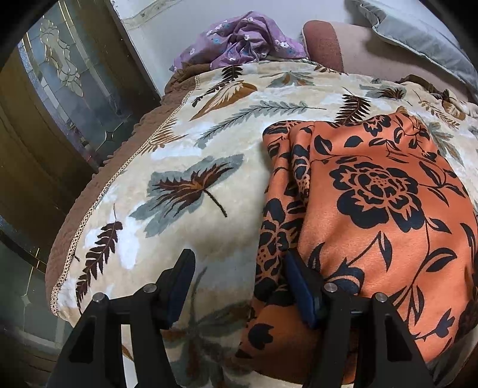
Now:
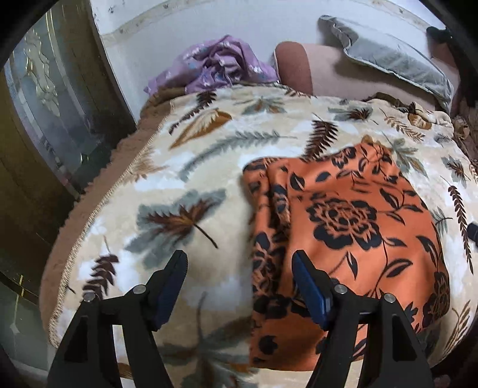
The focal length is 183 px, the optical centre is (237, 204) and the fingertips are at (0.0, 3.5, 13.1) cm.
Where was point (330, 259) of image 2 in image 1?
[356, 241]
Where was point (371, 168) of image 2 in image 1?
[408, 141]
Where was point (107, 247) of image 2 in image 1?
[115, 215]
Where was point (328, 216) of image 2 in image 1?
[358, 183]
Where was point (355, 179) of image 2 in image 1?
[390, 149]
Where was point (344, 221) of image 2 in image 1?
[379, 191]
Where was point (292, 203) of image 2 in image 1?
[314, 166]
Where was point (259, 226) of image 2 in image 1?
[273, 192]
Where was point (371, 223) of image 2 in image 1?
[411, 196]
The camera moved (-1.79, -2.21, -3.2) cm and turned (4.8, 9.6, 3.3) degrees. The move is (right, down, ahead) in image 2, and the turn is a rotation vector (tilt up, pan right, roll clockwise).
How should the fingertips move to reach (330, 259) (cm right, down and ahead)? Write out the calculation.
Match in image 1: (356, 241)
Lens distortion: too large to triangulate
Depth ≈ 12.1 cm
Right of the camera ≈ 7.0 cm
Down from the camera ≈ 4.1 cm
Offset = (right, down, depth) − fingertips = (7.0, 4.1, 12.1) − (0.0, 3.5, 13.1) = (7.0, 0.6, -1.0) cm
Is that point where the fingertips would close? no
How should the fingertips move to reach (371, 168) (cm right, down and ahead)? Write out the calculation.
Match in image 1: (408, 141)
Lens distortion: too large to triangulate
Depth ≈ 21.2 cm
Right of the camera ≈ 19.7 cm
Down from the camera ≈ -5.3 cm
Offset = (right, down, depth) − fingertips = (19.7, -5.3, 21.2) − (0.0, 3.5, 13.1) = (19.7, -8.8, 8.1) cm
Is that point where the fingertips would close? no
